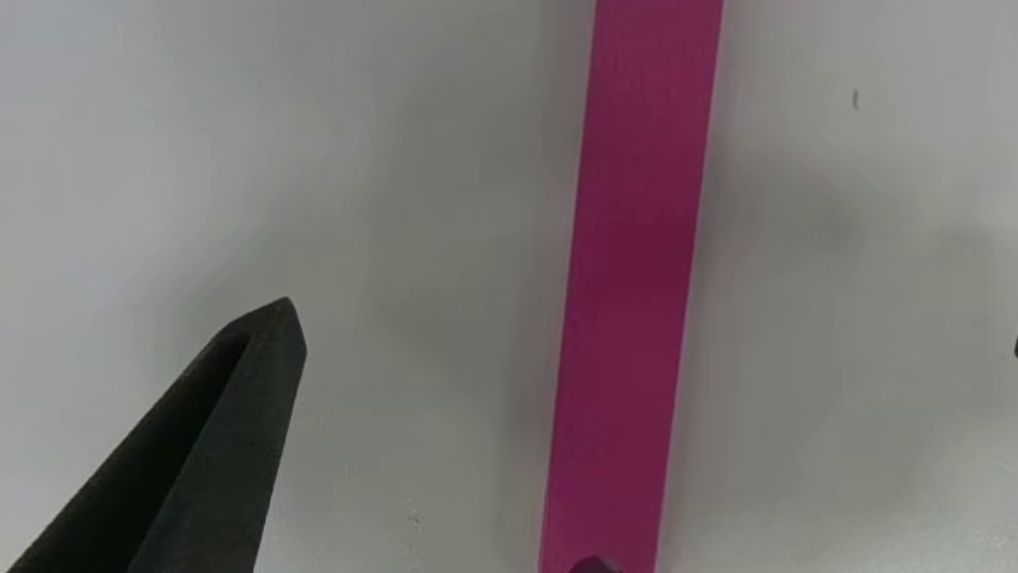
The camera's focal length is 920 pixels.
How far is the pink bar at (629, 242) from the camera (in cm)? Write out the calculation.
True size ≈ 1.7 cm
Opposite edges: (574, 236), (693, 249)
Size in pixels = √((693 - 574)² + (249 - 236)²) = 120 px
Depth = focal length × true size / size in pixels = 920 × 1.7 / 120 = 13.0 cm
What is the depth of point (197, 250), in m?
0.14
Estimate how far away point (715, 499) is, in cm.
15.0
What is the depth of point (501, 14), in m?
0.14
